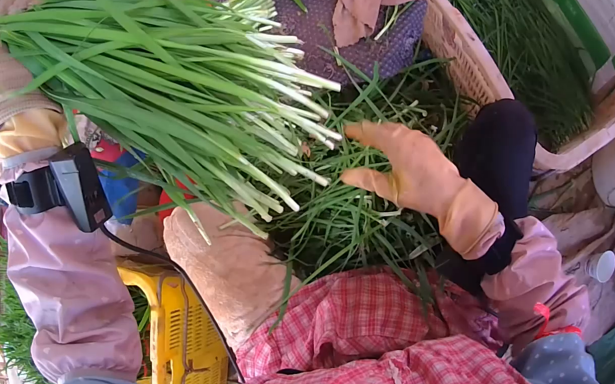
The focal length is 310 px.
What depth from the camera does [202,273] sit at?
1.445ft

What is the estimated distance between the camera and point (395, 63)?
463 millimetres

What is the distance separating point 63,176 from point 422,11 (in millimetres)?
558

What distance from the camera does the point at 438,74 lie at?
0.65 metres

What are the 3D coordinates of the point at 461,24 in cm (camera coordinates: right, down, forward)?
(27.9, -26.3, 42.7)

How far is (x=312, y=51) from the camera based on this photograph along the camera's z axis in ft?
1.57

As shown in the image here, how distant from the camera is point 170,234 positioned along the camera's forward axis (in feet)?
1.48

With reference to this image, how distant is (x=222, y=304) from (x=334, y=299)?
0.17m

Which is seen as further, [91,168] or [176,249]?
[176,249]

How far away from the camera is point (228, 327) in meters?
0.45

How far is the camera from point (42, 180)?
0.17 meters

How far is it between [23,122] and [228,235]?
343mm

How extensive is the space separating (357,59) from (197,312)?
63.0 cm

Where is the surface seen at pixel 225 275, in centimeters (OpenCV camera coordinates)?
(-11.7, 12.7, 44.5)

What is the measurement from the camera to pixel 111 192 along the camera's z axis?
62.5 cm

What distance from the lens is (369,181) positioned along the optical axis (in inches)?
13.08

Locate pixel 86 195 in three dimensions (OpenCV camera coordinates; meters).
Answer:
(-0.159, 0.008, 0.187)

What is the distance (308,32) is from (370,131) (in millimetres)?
252

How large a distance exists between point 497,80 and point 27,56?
22.54 inches
